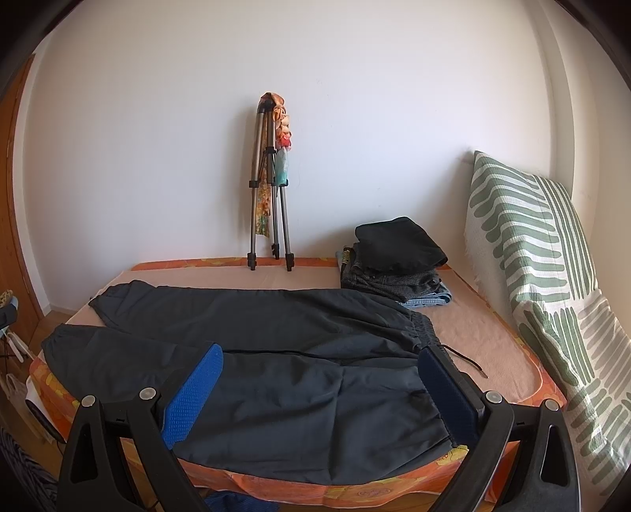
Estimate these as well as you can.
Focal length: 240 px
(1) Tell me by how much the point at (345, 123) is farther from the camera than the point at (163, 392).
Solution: 21.2 inches
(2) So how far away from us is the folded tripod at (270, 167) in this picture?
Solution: 22.7 inches
